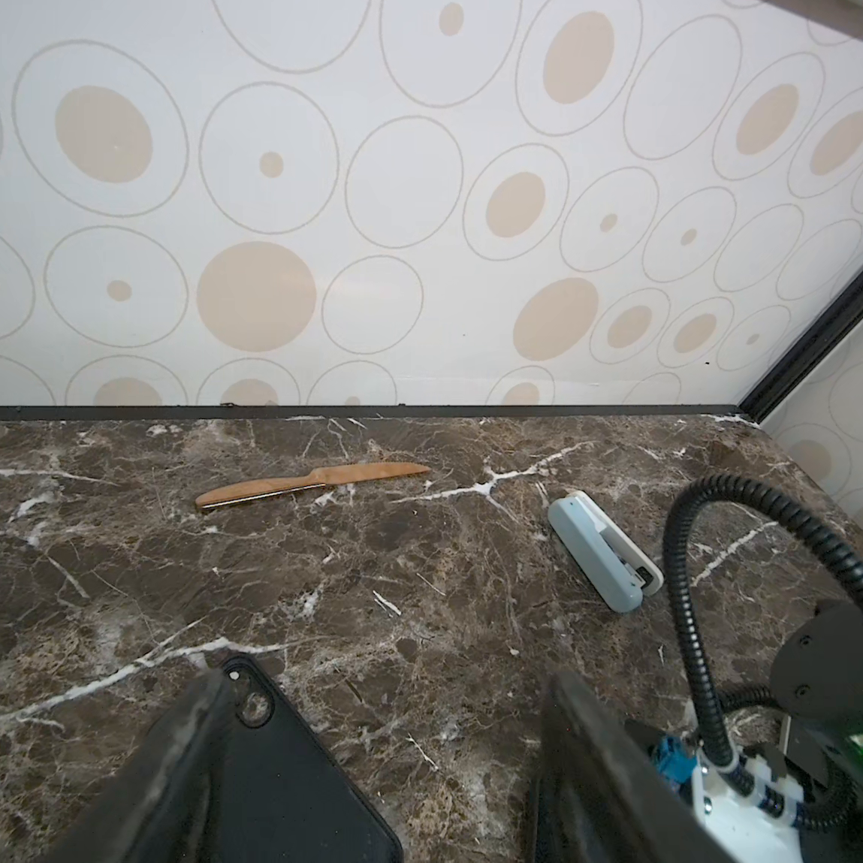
If the black phone case located at x=298, y=814 were slid sideways to the nearer side edge of the photo, which edge would it reach, right or left?
[a] right [b] left
b
Would a gripper nudging the pale blue stapler straight to the image's vertical midline push it left or right?
[a] left [b] right
a
